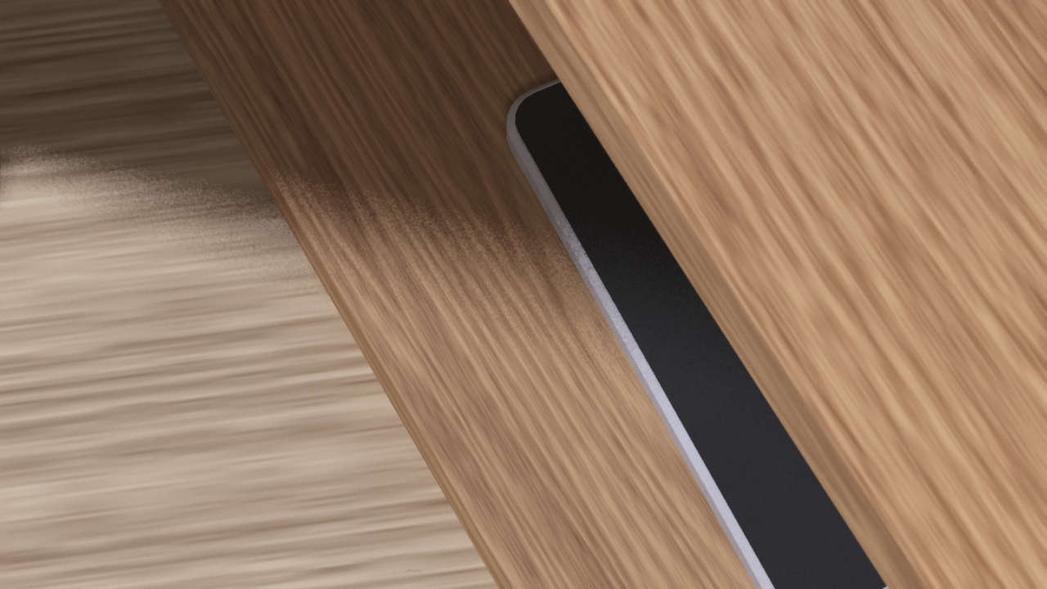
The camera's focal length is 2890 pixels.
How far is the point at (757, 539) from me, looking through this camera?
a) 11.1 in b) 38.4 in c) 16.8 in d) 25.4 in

d) 25.4 in

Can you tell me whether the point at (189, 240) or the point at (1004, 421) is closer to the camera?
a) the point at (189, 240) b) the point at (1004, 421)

b) the point at (1004, 421)

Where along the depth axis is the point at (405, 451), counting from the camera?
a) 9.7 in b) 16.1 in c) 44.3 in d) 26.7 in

d) 26.7 in

